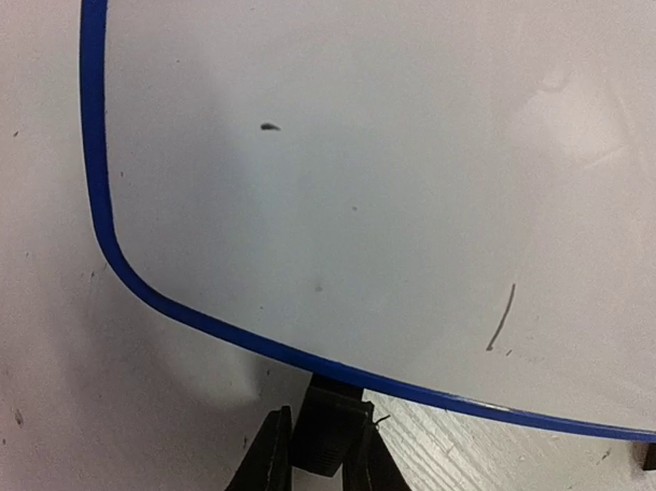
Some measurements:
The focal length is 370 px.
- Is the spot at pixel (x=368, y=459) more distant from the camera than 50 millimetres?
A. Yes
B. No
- A
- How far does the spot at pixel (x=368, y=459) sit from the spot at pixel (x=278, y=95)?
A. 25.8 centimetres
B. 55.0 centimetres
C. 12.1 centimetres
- C
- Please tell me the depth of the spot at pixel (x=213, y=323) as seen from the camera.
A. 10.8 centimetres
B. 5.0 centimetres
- A
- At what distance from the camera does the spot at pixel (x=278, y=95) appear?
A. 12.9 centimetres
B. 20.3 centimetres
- A
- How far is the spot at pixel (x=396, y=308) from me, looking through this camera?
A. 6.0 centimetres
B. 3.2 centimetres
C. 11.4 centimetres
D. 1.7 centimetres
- C
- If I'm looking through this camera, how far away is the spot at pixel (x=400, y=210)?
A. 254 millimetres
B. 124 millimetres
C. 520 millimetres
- B
